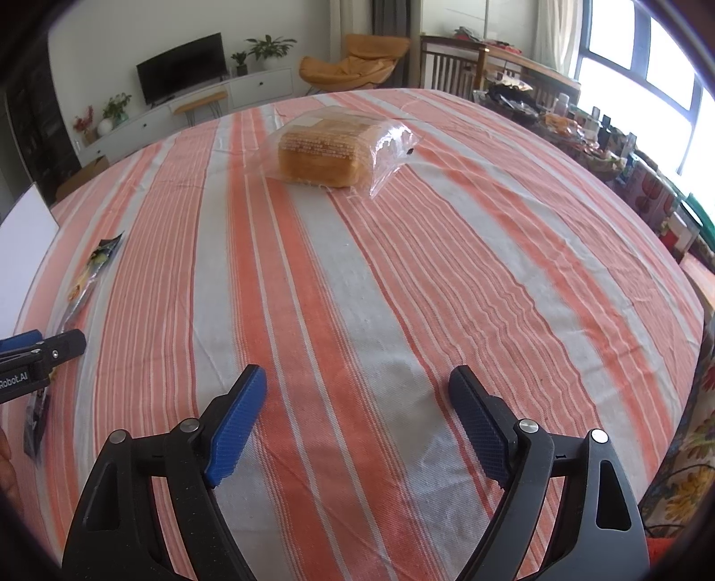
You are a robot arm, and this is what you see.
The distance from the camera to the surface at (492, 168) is 24.1cm.
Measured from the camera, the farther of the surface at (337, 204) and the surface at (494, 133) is the surface at (494, 133).
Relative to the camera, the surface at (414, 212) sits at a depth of 19.1cm.
